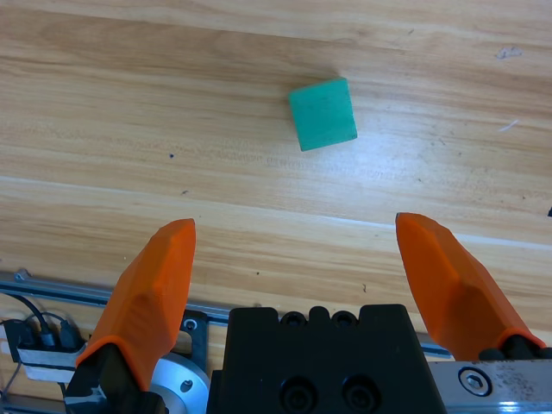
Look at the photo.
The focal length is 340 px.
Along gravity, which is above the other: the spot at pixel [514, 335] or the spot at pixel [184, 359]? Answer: It's the spot at pixel [514, 335].
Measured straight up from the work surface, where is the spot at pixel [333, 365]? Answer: Its height is 9.1 inches.
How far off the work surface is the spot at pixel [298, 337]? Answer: It's 8.9 inches up.
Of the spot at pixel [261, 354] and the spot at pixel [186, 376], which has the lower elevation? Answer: The spot at pixel [186, 376] is lower.
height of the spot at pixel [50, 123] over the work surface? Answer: Its height is 0.0 inches.
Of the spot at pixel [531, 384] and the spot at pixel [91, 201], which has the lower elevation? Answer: It's the spot at pixel [91, 201].
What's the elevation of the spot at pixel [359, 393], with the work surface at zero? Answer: Its height is 9.3 inches.
